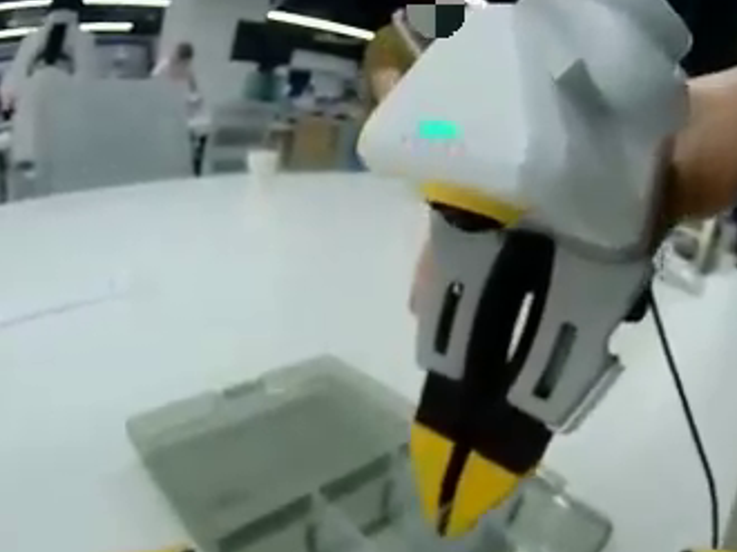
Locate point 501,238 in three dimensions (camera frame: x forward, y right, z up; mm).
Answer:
(161, 46, 14)

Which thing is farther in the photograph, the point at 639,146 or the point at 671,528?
the point at 671,528

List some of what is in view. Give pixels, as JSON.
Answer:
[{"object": "clear plastic compartment box", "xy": [282, 546]}, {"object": "black cable", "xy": [695, 421]}]

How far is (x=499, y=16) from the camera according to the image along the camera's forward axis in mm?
97

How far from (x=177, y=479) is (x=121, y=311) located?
27.0 centimetres

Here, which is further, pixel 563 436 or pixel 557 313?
pixel 563 436

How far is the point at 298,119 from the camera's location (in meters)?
3.848

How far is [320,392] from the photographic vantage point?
13.25 inches

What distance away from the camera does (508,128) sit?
89 mm

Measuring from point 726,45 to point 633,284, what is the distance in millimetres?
5041

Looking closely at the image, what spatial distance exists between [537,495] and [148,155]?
4.275 feet

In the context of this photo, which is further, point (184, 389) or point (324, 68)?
point (324, 68)

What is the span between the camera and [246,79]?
3979 millimetres

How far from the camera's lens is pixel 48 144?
0.964 m

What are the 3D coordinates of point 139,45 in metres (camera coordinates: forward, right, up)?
(4.064, -2.385, 2.428)

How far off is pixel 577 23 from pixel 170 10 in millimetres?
5225

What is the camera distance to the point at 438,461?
169 mm

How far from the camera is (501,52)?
3.70 inches
